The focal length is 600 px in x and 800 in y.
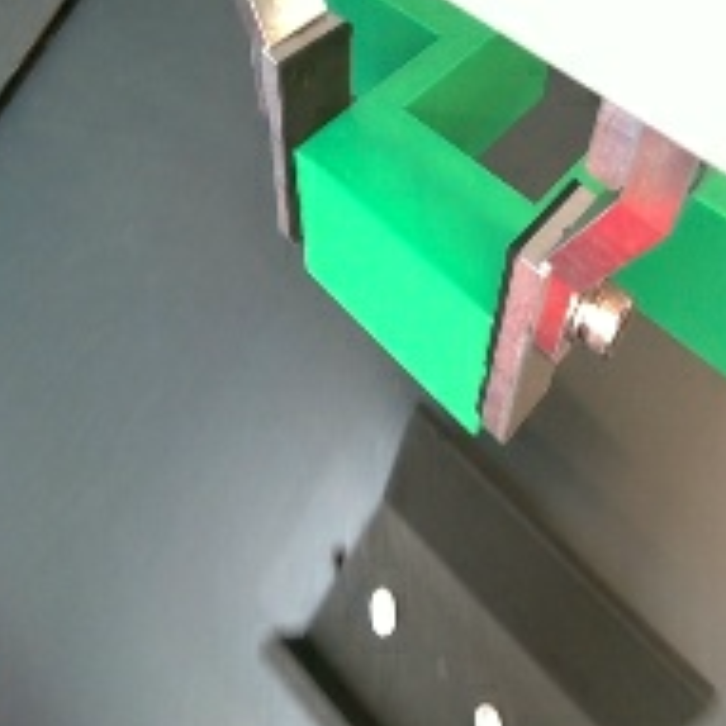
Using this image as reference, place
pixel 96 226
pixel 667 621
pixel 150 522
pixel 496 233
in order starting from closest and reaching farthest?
pixel 496 233, pixel 667 621, pixel 150 522, pixel 96 226

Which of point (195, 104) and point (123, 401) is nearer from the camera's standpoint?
point (123, 401)

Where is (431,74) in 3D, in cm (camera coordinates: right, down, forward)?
(1.9, -6.1, 17.1)

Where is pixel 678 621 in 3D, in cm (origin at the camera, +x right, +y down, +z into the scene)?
(12.0, 7.4, 21.9)

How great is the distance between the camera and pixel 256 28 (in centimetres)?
14.4

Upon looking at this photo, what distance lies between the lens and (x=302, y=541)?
25.2 cm

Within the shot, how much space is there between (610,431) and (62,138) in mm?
297

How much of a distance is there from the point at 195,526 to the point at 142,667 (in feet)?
0.165

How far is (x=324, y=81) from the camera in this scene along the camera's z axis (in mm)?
154

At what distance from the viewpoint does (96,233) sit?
307 mm

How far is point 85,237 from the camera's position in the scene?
0.308 meters

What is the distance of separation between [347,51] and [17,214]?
0.245 m

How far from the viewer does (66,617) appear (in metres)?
0.263

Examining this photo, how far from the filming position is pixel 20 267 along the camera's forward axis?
0.311 metres

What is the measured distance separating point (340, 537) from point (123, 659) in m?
0.104

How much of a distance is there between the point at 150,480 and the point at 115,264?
0.087 meters

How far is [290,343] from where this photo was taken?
0.899 ft

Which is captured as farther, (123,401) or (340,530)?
(123,401)

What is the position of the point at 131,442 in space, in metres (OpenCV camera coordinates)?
(-0.108, 0.028, 0.277)

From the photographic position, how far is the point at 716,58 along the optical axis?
6.5 centimetres

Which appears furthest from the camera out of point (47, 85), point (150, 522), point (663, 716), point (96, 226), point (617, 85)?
point (47, 85)

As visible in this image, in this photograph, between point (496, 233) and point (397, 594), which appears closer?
point (496, 233)

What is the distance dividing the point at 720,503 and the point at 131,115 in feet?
1.018
